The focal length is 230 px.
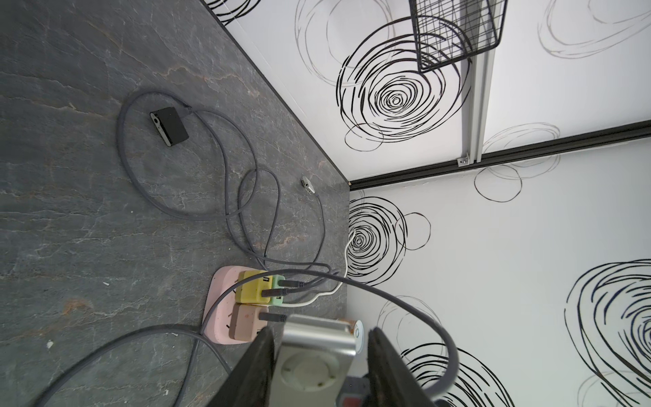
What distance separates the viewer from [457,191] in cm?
74.4

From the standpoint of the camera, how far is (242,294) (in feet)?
1.036

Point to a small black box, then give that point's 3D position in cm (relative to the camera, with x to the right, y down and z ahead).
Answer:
[170,125], at (-19.4, -9.6, 28.9)

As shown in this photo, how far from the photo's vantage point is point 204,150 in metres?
0.345

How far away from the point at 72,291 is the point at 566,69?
0.844 m

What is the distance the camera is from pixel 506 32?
41.8 cm

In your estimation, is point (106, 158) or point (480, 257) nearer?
point (106, 158)

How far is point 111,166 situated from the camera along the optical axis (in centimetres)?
24.2

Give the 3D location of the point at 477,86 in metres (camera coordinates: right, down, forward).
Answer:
(0.328, -0.238, 0.482)

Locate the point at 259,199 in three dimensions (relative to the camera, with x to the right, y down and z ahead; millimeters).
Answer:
(-122, -11, 434)

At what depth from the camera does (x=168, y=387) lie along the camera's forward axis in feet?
0.862

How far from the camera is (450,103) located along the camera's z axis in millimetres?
568

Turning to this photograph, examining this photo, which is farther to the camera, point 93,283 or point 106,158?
point 106,158

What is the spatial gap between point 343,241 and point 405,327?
297mm

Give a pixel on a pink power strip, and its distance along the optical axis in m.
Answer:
(218, 327), 0.298 m

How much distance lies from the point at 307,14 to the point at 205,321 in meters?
0.507

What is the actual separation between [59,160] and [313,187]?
47.0 centimetres

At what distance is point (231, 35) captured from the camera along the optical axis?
0.447m
